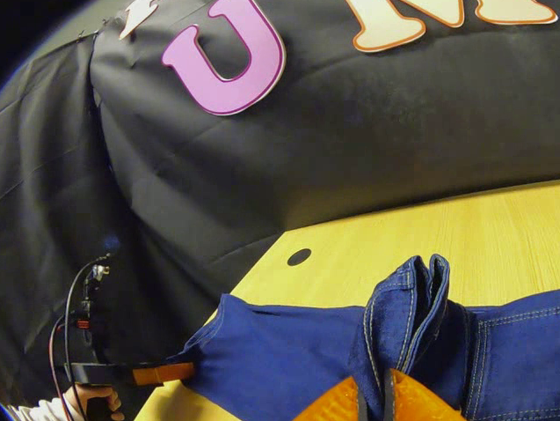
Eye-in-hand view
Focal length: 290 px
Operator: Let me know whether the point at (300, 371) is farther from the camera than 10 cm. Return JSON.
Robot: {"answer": true}
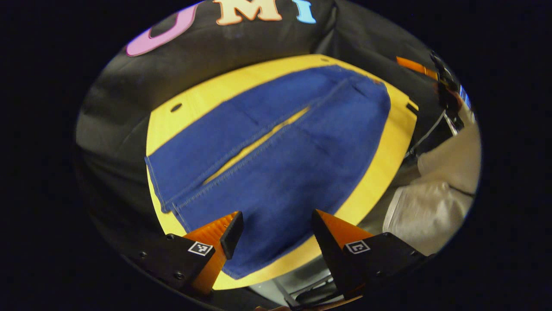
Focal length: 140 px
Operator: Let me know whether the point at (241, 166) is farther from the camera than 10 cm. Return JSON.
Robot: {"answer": true}
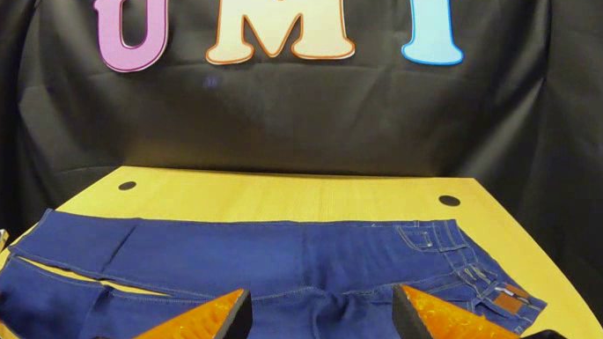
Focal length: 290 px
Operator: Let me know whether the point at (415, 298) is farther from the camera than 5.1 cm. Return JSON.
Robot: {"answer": true}
